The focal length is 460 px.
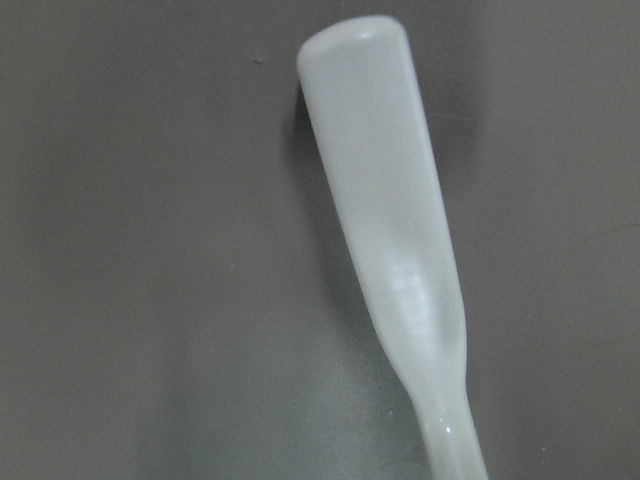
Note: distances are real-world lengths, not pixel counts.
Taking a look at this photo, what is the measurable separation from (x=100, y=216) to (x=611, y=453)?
1.081 ft

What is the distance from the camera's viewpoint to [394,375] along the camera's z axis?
0.27 meters

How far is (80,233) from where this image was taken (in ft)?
0.79

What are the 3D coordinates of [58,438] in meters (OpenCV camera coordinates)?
(-0.162, 0.123, 0.283)

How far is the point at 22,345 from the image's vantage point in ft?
0.86

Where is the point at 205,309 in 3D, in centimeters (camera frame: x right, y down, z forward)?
(-6.3, 3.9, 25.3)

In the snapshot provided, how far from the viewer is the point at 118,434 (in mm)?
282

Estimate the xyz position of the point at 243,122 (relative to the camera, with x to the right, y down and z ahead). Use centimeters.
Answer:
(-3.7, -5.5, 21.9)

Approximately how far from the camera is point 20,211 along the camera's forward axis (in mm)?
236

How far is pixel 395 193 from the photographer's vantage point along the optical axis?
0.703 ft

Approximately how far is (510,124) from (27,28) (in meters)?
0.23

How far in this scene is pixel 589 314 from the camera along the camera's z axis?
0.25 m

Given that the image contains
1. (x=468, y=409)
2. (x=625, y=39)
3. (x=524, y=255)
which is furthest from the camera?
(x=468, y=409)

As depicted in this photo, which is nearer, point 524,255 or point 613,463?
point 524,255

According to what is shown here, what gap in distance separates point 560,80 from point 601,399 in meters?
0.19

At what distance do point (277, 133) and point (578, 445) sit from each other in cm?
25.9

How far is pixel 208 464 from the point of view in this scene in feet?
0.94

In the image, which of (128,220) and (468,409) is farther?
(468,409)

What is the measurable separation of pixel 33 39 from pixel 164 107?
64 mm

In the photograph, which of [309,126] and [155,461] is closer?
[309,126]

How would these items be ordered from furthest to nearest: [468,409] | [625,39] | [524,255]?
[468,409] → [524,255] → [625,39]

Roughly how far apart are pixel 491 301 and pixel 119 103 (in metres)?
0.21

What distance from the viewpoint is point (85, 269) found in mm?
246
